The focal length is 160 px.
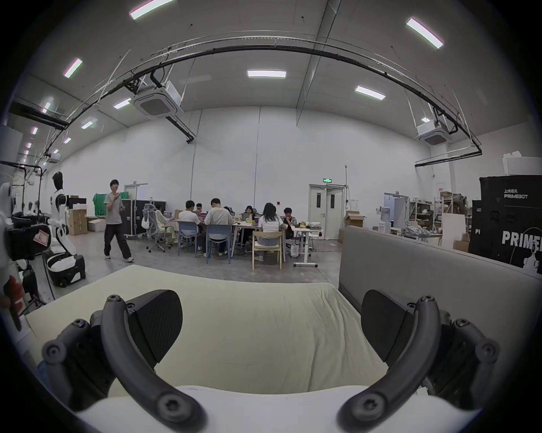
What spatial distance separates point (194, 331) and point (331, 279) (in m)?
2.33

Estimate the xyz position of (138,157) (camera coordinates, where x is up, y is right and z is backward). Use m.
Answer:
(2.877, -6.407, -5.673)

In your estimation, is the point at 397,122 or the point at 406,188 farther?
the point at 406,188

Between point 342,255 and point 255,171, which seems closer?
point 342,255

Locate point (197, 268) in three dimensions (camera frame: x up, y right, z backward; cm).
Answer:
(-93.7, -132.0, -261.9)

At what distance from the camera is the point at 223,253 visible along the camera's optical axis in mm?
3632

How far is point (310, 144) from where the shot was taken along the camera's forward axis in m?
5.92

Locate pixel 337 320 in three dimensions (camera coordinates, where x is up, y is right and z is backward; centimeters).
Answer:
(-59.0, 37.9, -74.0)

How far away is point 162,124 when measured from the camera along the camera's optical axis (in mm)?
5640

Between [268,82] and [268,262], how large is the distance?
18.665 feet

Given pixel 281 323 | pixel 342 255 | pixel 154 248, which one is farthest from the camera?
pixel 154 248

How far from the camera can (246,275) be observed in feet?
8.47

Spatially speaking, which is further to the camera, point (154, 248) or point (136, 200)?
point (136, 200)

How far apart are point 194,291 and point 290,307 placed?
68.6 cm

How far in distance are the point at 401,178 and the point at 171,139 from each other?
11.07 meters

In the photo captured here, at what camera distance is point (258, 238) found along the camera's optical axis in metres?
3.00

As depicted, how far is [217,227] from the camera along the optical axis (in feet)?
9.79

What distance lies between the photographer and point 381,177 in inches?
240.19

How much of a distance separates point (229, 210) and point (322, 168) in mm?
3881

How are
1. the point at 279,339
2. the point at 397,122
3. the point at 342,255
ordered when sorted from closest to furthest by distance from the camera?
the point at 279,339, the point at 342,255, the point at 397,122

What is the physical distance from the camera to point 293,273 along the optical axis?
2.72 m

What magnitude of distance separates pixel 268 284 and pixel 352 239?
2.462ft

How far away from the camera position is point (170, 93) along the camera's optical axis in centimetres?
218.8
